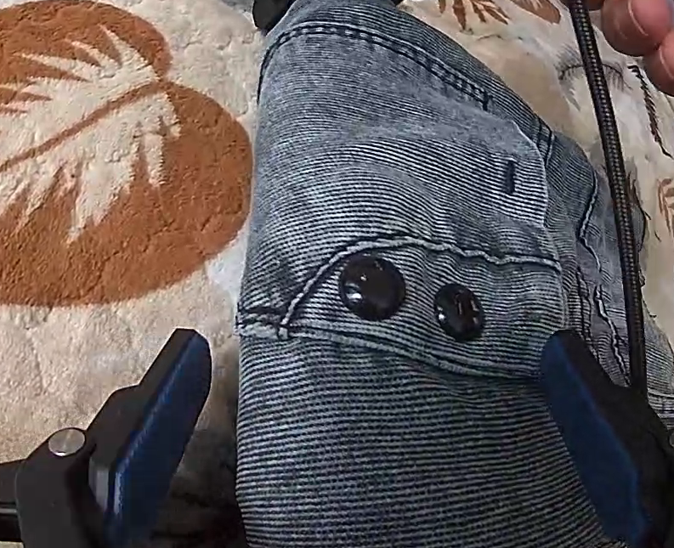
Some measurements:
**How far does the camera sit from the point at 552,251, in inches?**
5.7

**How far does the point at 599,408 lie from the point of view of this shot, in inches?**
3.3

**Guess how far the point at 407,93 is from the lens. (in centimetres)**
15.0

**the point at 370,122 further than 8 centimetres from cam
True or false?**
true

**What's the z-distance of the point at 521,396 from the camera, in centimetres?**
11.9

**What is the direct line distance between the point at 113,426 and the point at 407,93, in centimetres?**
12.2

